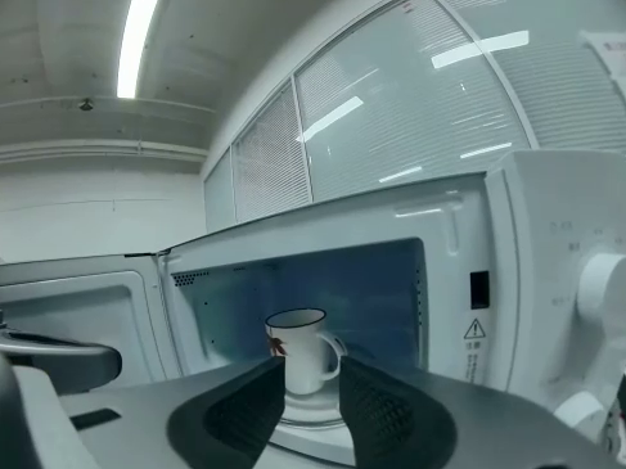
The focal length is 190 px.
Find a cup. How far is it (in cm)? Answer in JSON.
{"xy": [296, 332], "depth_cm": 20.1}
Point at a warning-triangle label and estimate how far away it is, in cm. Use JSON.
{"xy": [476, 332], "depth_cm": 9.2}
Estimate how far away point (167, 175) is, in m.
2.44
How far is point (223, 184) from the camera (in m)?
2.12
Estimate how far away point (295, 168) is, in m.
1.23
